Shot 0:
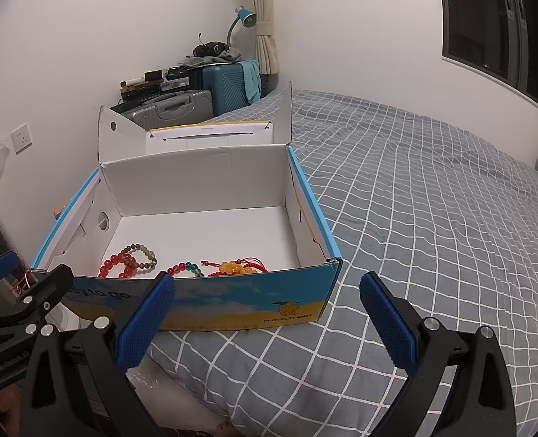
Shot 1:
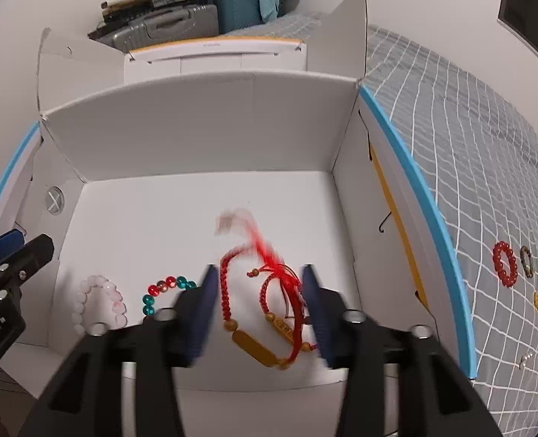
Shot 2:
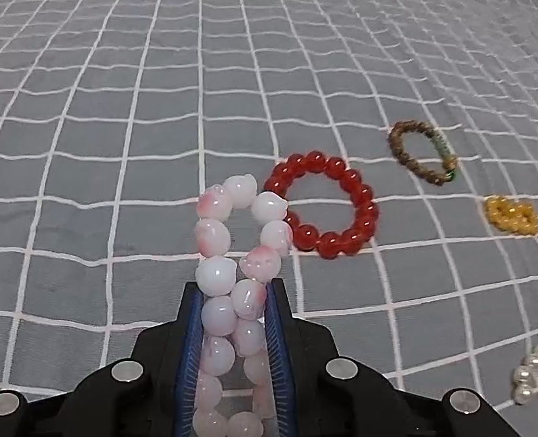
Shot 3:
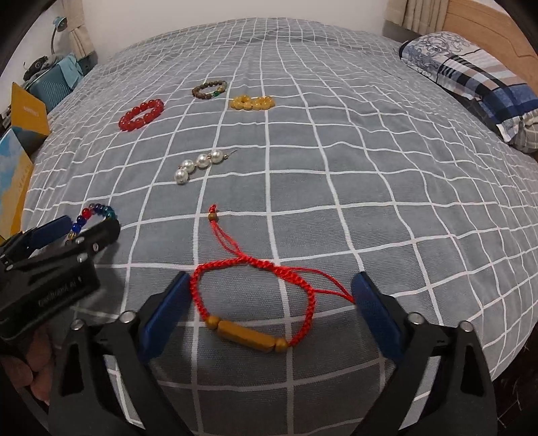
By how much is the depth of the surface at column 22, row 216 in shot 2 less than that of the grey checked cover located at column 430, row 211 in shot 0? 226 mm
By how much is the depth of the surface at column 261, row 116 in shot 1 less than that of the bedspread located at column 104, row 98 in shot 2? 77 mm
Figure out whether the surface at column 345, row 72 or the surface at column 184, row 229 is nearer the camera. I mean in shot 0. the surface at column 184, row 229
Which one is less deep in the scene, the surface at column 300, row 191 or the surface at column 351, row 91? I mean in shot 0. the surface at column 300, row 191
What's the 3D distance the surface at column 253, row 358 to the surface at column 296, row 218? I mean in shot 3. 92 mm
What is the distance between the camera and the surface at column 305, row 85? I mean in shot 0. 1204 mm
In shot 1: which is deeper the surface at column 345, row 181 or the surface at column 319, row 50 the surface at column 319, row 50
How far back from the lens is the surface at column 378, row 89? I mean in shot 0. 995 mm
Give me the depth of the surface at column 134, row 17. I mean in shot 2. 372 mm
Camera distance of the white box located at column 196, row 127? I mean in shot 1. 203 mm
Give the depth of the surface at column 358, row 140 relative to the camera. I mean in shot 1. 188 mm
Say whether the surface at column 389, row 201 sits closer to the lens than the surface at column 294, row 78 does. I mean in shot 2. yes
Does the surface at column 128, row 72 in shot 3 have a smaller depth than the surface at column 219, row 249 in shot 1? no
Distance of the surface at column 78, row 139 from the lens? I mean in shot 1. 184 mm
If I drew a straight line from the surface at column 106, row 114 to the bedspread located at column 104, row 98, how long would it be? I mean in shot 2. 22 mm
